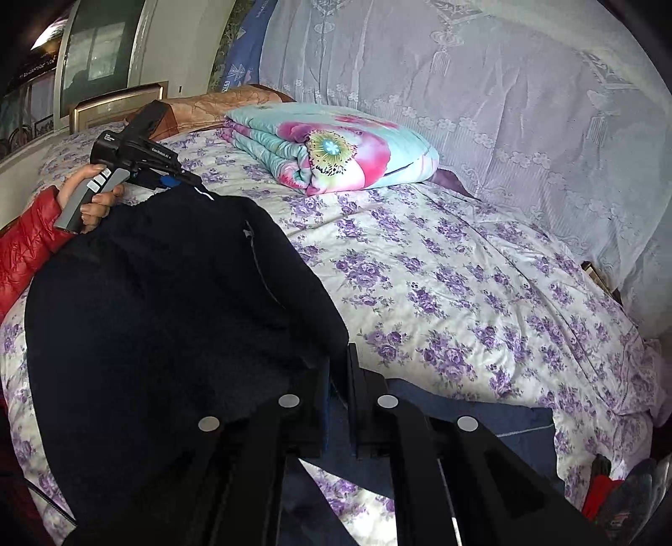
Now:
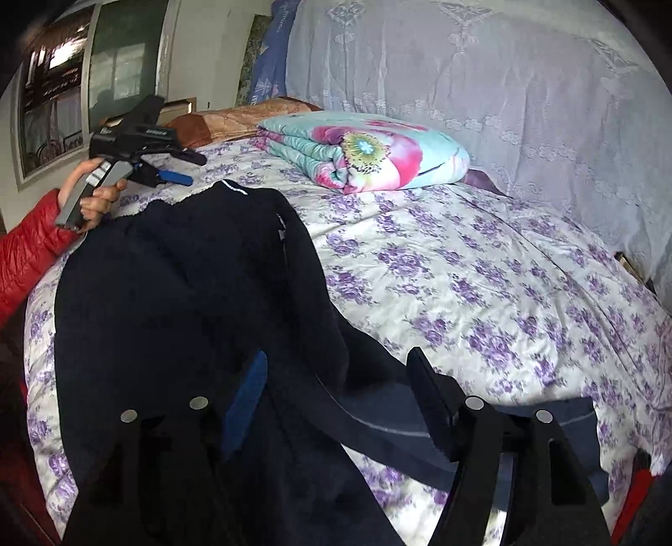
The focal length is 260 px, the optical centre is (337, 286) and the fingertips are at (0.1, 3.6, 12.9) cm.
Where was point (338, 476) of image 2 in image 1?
[295, 488]
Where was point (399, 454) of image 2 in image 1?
[352, 467]
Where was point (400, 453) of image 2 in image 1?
[351, 467]
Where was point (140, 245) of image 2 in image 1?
[100, 253]
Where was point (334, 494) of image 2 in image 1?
[293, 505]
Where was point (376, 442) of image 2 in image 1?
[328, 458]
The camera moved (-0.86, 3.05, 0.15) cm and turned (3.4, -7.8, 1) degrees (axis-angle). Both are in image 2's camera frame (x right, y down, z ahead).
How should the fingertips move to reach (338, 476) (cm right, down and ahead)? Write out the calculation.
In image 1: (295, 488)
Lens distortion: too large to triangulate
Depth by eye ≈ 13.2 cm
Right of the camera ≈ 0.1 cm
Down from the camera ≈ 12.1 cm
From the fingertips = (right, down, depth) − fingertips = (0.1, 12.1, 13.2) − (0.1, 3.6, 12.9) = (0.0, 8.5, 0.3) cm
If I closed now, would that point be between the fingertips? no
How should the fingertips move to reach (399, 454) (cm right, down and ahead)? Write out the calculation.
In image 1: (352, 467)
Lens distortion: too large to triangulate
Depth by eye ≈ 14.9 cm
Right of the camera ≈ 4.3 cm
Down from the camera ≈ 11.7 cm
From the fingertips = (right, down, depth) − fingertips = (4.3, 11.7, 14.9) − (0.1, 3.6, 12.9) = (4.2, 8.1, 2.0) cm
If I closed now, would that point be between the fingertips? no
